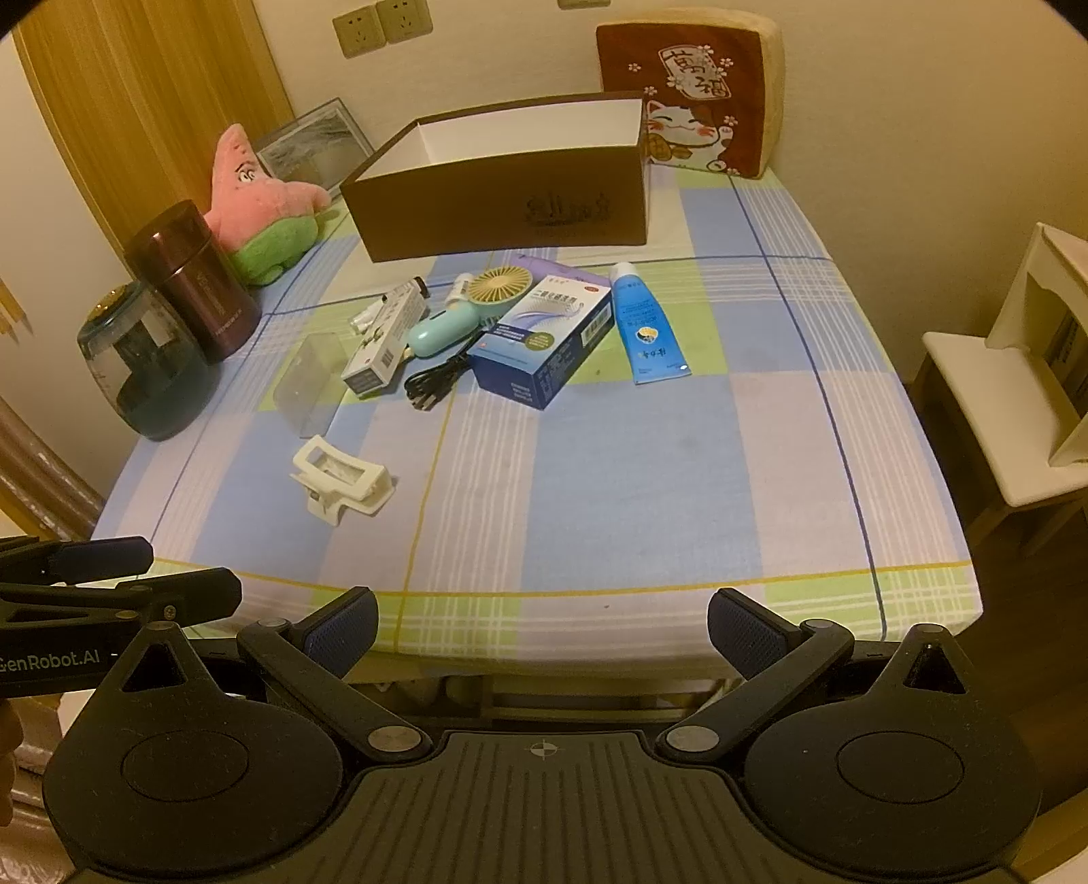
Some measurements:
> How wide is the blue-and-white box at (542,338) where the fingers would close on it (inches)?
2.9 inches.
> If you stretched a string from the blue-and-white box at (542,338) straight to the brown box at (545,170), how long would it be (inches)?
8.3 inches.
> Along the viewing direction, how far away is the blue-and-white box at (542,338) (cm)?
37.6 centimeters.
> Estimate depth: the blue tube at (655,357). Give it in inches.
15.6 inches.
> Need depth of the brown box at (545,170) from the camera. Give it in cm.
44.5 centimeters.
